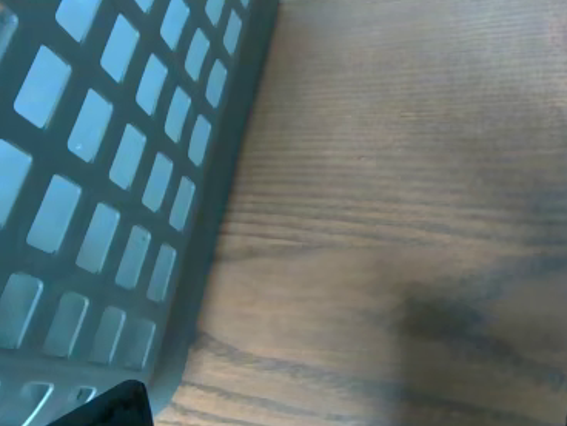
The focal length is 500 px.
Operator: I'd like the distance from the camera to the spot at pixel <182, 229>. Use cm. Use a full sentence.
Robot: The spot at pixel <182, 229> is at a depth of 26.0 cm.
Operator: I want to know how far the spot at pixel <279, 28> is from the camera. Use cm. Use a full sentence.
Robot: The distance from the camera to the spot at pixel <279, 28> is 36.0 cm.
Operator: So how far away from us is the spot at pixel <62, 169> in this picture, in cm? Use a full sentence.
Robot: From the lens, the spot at pixel <62, 169> is about 18.5 cm away.
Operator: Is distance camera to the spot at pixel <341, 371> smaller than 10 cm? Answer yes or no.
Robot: no
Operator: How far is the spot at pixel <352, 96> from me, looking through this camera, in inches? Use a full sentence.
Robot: Along the camera's viewing axis, the spot at pixel <352, 96> is 12.1 in out.
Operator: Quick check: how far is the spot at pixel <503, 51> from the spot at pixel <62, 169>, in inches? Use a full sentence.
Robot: The estimated distance from the spot at pixel <62, 169> to the spot at pixel <503, 51> is 9.1 in.
